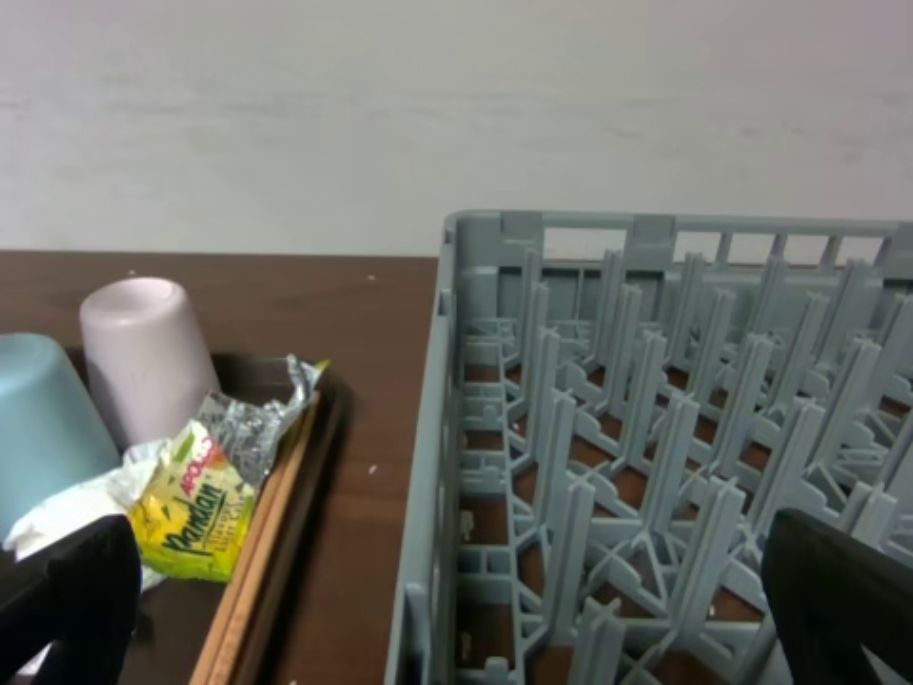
How far is it from the fingertips to the light-blue cup located at column 23, row 438? In inches, please.
Answer: Roughly 10.6 inches
Is the target, the white cup located at column 145, row 349, left or right of where the fingers are?
Answer: Left
How far must the end effector move forward until its tips are level with the white cup located at column 145, row 349? In inches, please.
Answer: Roughly 8.8 inches
